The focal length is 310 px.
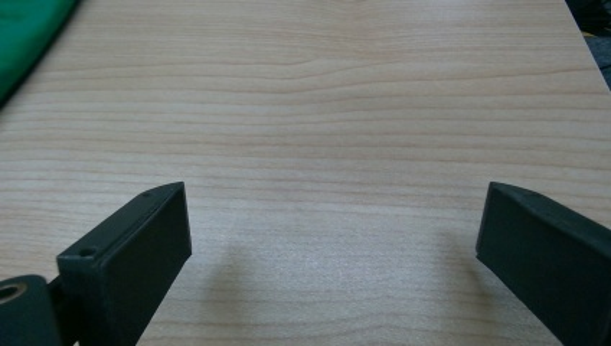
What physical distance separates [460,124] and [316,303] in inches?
3.73

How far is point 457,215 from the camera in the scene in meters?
0.12

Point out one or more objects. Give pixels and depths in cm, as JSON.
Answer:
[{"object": "green cloth", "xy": [25, 39], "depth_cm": 16.5}]

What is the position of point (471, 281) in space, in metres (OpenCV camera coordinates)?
(0.056, 0.036, 0.104)

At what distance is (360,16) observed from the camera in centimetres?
17.3

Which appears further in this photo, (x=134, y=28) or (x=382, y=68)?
(x=134, y=28)

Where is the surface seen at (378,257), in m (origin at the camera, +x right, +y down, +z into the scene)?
(0.026, 0.030, 0.110)

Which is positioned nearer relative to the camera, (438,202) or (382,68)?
(438,202)

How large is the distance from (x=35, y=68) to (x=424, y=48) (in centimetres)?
21.0

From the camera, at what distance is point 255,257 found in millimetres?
113

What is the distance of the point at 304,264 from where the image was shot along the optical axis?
11.0cm

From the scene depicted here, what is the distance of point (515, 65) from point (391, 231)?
106mm

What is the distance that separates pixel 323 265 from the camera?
110 millimetres

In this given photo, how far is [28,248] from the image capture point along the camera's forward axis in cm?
12.0

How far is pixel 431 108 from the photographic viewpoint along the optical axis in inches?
5.49

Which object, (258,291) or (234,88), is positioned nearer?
(258,291)

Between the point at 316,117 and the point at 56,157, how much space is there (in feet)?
0.39

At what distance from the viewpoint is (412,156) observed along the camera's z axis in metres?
0.13
